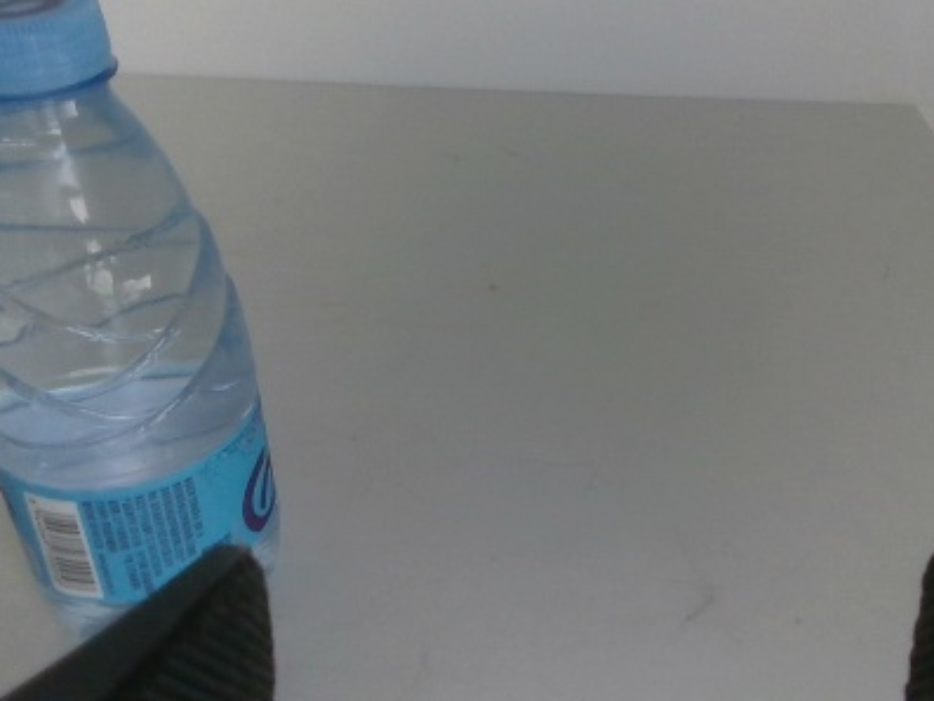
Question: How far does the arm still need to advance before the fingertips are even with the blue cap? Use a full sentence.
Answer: The along-axis distance from the fingertips to the blue cap works out to 0.11 m.

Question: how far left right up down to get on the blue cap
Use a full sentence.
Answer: Getting the TCP in line with the blue cap takes 0.11 m to the left and 0.05 m up.

